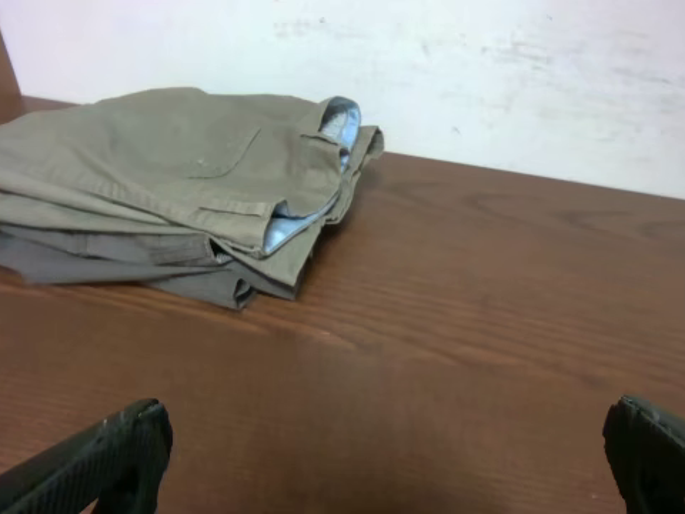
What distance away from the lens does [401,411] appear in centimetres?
28.3

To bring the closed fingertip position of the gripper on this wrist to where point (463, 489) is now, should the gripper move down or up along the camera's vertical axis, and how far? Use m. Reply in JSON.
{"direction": "down", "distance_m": 0.092}

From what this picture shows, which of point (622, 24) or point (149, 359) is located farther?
point (622, 24)

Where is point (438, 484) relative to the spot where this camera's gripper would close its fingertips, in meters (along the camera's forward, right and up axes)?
(0.151, 0.043, -0.090)

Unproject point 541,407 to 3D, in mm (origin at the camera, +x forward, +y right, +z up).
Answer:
(290, 130, -98)

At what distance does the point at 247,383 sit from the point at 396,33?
16.77 inches

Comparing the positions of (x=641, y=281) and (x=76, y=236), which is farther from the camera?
(x=641, y=281)

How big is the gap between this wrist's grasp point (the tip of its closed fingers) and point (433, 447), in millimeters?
190

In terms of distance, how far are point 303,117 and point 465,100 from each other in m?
0.21

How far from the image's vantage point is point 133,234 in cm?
33.6

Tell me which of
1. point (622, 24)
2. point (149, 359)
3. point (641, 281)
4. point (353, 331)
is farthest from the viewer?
point (622, 24)

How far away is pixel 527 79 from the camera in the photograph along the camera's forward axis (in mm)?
524

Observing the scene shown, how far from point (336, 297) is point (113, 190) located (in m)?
0.18

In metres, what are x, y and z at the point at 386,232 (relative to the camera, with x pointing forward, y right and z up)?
(0.449, 0.043, 0.024)

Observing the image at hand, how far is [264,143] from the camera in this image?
0.46 meters

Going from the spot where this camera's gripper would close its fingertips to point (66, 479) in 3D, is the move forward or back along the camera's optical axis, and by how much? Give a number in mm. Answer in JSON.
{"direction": "back", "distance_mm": 24}

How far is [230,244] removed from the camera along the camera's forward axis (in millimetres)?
319

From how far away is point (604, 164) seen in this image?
55.9 cm

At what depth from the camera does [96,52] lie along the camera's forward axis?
0.62 meters

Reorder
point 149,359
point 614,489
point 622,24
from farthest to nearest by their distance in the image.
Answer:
1. point 622,24
2. point 149,359
3. point 614,489

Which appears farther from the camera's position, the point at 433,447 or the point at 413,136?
the point at 413,136

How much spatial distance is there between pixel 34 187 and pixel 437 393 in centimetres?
30.9

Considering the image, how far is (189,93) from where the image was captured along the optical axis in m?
0.52

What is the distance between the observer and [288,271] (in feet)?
1.09

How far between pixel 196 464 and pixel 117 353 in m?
0.10

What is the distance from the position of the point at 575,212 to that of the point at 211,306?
0.41 m

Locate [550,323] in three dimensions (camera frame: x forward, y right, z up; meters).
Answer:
(0.356, 0.167, -0.053)
